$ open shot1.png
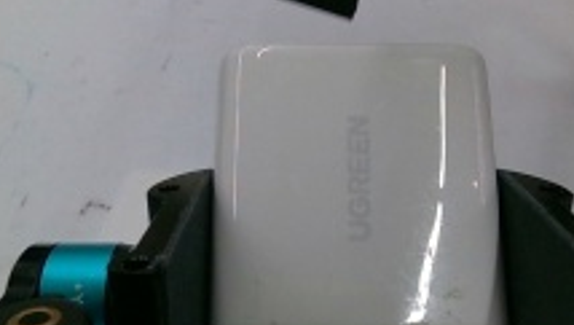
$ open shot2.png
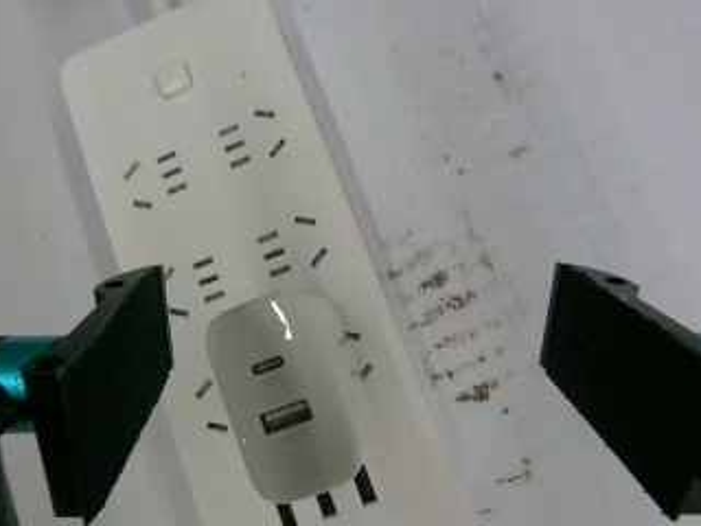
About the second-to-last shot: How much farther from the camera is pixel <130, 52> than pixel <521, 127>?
4.3 cm more distance.
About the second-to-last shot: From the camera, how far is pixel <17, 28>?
Somewhere near 34.8 cm.
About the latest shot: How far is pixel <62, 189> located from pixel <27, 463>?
My estimate is 11.9 cm.
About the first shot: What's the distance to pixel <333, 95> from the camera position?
Its depth is about 8.8 cm.
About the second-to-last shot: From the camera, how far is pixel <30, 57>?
Maybe 33.2 cm.
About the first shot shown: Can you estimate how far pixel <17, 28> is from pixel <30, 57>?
Roughly 3.0 cm in a straight line.
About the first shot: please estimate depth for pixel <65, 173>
About 28.0 cm from the camera.
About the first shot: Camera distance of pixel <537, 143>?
The depth is 28.2 cm.
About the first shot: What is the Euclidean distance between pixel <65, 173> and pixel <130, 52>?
approx 8.6 cm
